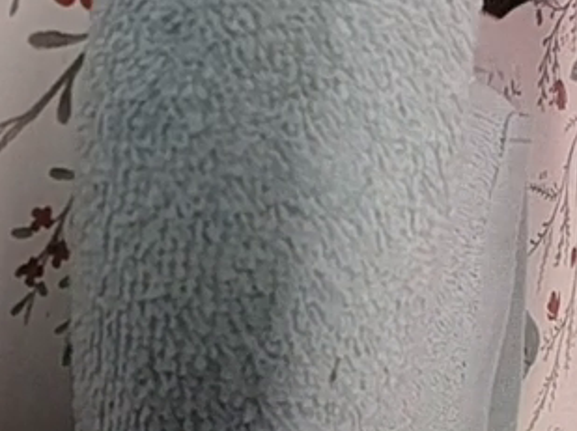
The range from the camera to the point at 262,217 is 3 in.
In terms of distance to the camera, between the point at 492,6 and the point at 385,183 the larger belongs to the point at 492,6.
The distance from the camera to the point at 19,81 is 4 in.
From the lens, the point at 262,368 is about 3 in away.
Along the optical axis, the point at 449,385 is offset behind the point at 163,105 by 3 in.
